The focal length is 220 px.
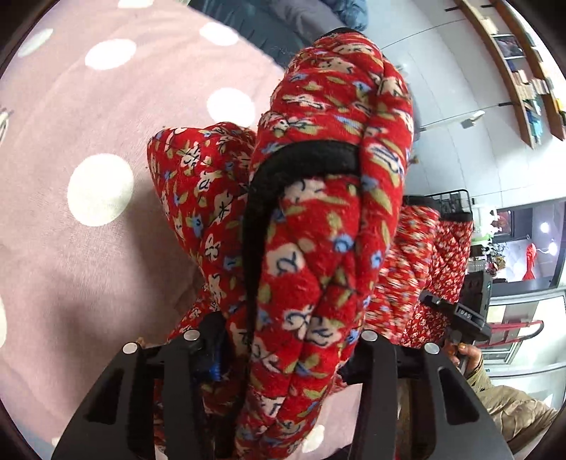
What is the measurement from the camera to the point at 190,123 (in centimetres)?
22.3

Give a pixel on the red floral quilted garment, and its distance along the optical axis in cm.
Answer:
(318,219), 5.4 cm

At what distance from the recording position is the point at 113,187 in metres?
0.165

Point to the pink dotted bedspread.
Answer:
[88, 248]

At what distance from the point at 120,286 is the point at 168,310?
0.056 metres

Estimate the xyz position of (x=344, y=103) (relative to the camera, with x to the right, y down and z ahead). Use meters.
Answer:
(0.022, -0.047, 0.064)

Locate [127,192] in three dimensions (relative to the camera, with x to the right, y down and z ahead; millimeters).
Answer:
(-155, -47, 175)

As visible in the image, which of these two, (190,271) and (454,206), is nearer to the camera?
(190,271)

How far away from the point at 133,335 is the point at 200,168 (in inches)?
6.89

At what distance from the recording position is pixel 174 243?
20.4cm

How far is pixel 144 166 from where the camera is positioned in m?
0.187

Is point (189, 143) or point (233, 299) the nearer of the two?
point (233, 299)

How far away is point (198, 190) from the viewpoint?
0.334ft

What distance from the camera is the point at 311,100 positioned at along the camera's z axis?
0.065 metres

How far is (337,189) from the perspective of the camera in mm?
55

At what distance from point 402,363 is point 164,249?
0.702 ft

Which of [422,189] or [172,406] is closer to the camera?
[172,406]

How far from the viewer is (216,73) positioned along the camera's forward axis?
249 millimetres

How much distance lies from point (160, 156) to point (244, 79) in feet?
0.873
